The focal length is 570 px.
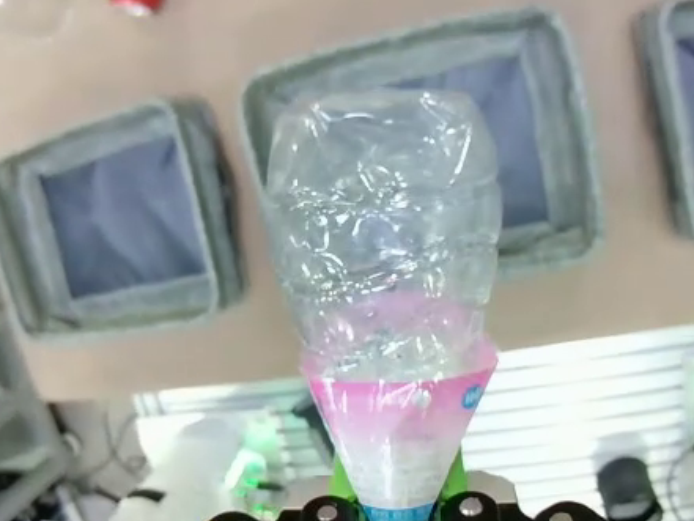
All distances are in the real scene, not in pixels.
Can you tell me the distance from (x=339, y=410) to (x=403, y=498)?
2.2cm

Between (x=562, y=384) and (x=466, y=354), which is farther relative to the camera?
(x=562, y=384)

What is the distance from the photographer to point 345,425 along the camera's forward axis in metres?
0.109

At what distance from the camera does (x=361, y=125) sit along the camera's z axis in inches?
4.27

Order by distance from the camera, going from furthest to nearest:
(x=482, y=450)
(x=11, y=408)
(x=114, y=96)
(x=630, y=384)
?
(x=11, y=408) → (x=482, y=450) → (x=630, y=384) → (x=114, y=96)

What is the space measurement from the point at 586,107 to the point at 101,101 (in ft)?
1.673

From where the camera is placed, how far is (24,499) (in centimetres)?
159.9

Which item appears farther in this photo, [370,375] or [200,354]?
[200,354]

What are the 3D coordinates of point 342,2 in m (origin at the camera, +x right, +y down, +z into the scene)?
(-0.006, -0.253, 0.528)

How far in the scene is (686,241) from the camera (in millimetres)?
504

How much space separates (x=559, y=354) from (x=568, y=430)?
4.54 inches

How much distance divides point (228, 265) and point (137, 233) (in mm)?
135

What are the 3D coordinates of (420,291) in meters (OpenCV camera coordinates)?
(0.014, 0.006, 0.106)

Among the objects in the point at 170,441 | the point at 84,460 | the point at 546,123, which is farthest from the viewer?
the point at 84,460

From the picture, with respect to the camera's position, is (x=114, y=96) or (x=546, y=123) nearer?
(x=546, y=123)

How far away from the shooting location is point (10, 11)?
575 millimetres

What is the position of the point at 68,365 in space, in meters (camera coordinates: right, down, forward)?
(-0.378, 0.137, 0.709)

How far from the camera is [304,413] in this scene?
764 mm

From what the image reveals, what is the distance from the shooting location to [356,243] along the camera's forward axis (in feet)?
0.349

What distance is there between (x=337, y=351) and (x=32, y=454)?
218.8cm

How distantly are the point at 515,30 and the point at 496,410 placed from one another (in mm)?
492

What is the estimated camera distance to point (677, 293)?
20.38 inches

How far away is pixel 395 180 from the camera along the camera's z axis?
0.106 metres
